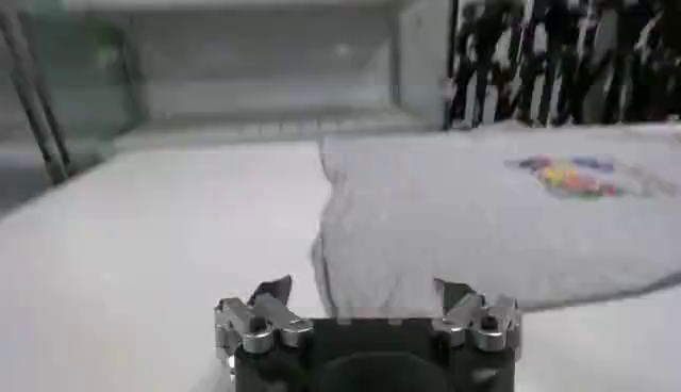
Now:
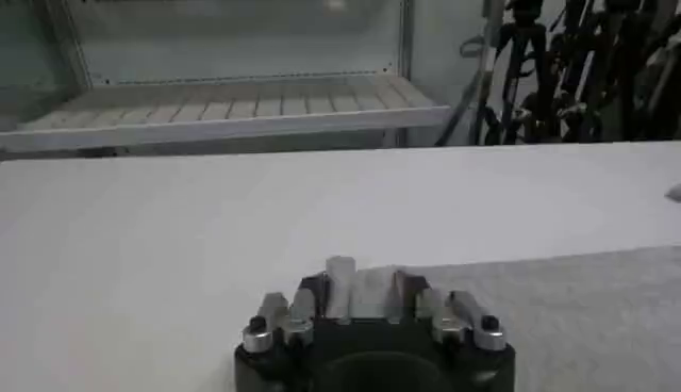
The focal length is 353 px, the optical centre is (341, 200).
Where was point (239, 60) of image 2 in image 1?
[265, 95]
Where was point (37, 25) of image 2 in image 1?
[119, 71]
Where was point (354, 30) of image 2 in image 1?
[355, 71]
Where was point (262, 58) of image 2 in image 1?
[283, 93]
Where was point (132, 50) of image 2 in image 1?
[183, 88]
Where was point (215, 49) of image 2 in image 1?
[247, 87]
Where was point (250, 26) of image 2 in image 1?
[274, 69]
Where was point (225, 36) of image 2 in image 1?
[254, 77]
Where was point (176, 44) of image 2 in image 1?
[217, 83]
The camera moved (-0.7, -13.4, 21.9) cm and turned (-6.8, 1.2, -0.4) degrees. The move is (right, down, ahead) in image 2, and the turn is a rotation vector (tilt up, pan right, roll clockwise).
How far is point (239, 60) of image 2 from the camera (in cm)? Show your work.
Match in image 1: (265, 95)
Lens distortion: small
With the camera's turn undone = (265, 95) rotated by (6.8, -1.2, 0.4) degrees = (255, 46)
Parallax in x = 255 − 239 = 16 px
Pixels from centre = 255 − 341 = -86 px
Depth = (focal length × move right − pixels from centre × move ahead) / parallax = (353 × (-0.7) − (-86) × 21.9) / 16 = (-247.1 − (-1883.4)) / 16 = 1636.3 / 16 = 102.3 cm
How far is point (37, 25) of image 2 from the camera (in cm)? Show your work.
Match in image 1: (119, 71)
Lens distortion: small
With the camera's turn undone = (119, 71) rotated by (6.8, -1.2, 0.4) degrees = (97, 17)
Parallax in x = 97 − 37 = 60 px
Pixels from centre = 97 − 341 = -244 px
Depth = (focal length × move right − pixels from centre × move ahead) / parallax = (353 × (-0.7) − (-244) × 21.9) / 60 = (-247.1 − (-5343.6)) / 60 = 5096.5 / 60 = 84.9 cm
